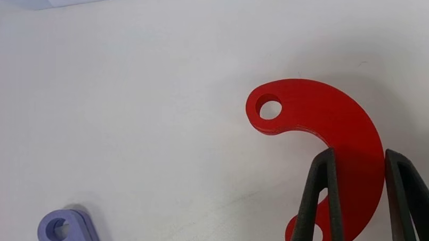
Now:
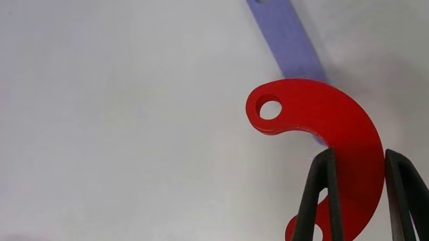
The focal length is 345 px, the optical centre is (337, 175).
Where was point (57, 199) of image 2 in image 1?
out of view
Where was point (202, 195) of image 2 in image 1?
out of view
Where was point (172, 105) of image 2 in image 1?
out of view
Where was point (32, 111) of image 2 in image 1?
out of view
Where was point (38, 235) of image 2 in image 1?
out of view
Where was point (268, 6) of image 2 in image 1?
out of view
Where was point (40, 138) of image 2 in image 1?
out of view
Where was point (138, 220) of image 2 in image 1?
out of view
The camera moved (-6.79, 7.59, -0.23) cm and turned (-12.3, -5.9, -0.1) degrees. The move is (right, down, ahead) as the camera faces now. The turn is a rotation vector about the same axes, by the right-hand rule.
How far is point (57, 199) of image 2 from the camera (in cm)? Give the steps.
Match in image 1: out of view, so can't triangulate
Depth ~ 19.5 cm
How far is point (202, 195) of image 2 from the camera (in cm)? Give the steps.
Match in image 1: out of view, so can't triangulate
Depth ~ 18.1 cm
